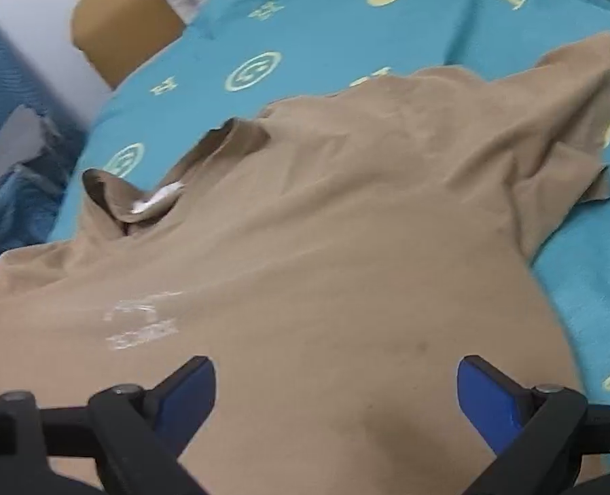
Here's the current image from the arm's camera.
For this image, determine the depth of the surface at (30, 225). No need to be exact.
37 inches

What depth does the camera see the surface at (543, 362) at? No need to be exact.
8 inches

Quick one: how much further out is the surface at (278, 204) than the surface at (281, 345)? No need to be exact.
3 inches

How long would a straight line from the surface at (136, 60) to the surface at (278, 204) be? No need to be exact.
32 inches

